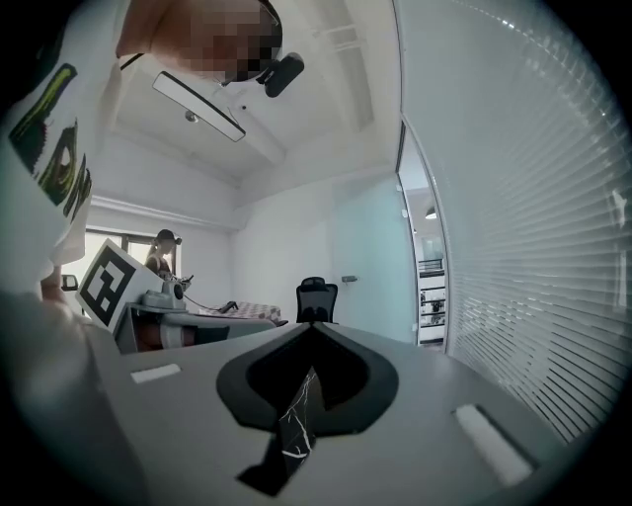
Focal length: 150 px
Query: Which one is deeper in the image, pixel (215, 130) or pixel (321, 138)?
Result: pixel (321, 138)
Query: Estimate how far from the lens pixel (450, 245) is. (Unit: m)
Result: 0.69
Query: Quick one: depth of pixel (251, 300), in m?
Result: 2.53
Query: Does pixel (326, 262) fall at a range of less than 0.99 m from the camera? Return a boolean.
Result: False
